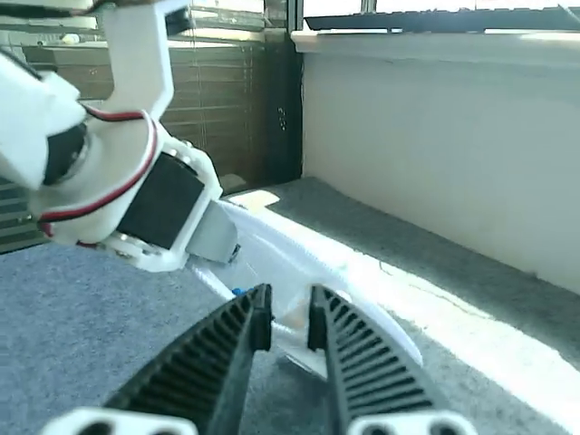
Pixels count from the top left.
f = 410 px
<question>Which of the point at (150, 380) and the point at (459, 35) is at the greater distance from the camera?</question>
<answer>I think the point at (459, 35).</answer>
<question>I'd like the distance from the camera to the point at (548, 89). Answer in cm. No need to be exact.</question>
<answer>Around 43 centimetres.</answer>
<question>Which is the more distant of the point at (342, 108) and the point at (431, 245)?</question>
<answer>My answer is the point at (342, 108).</answer>
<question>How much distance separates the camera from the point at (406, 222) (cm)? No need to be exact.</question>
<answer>About 63 centimetres.</answer>
